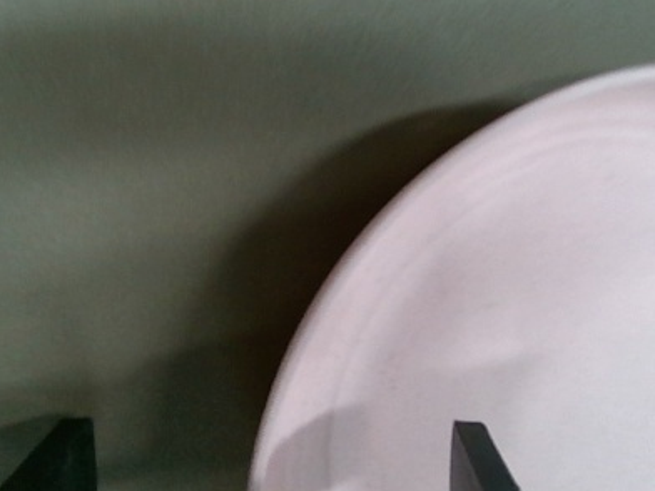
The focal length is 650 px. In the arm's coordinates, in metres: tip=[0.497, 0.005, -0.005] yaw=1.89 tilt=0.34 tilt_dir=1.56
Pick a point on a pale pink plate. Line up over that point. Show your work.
Pale pink plate: pixel (575, 346)
Going straight down, the gripper lands at: (272, 464)
Error right in the image ≈ 0.092 m
Error up in the image ≈ 0.019 m
Image right, in the arm's axes = (cos(yaw), sin(yaw)) = (cos(1.89), sin(1.89)) = (-0.314, 0.949)
Image up, in the arm's axes = (-sin(yaw), cos(yaw)) = (-0.949, -0.314)
Move = error right * image right + error up * image up = 0.092 * (-0.314, 0.949) + 0.019 * (-0.949, -0.314) = (-0.047, 0.081) m
New position = tip + move = (0.497, 0.005) + (-0.047, 0.081) = (0.450, 0.086) m
Length of the move = sqrt((-0.047)^2 + 0.081^2) = 0.094 m
Lined up before moving (within 0.02 m)? 0.094 >= 0.02, so no
